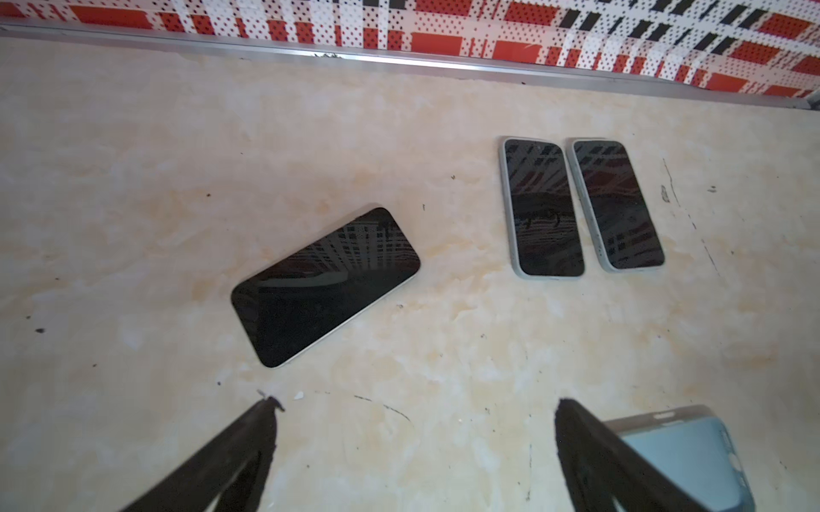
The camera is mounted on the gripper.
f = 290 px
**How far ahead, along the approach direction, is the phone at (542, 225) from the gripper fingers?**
21.0 cm

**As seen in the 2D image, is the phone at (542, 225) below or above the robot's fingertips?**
above

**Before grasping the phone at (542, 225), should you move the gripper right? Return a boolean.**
true

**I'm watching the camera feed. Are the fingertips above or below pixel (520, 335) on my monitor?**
below

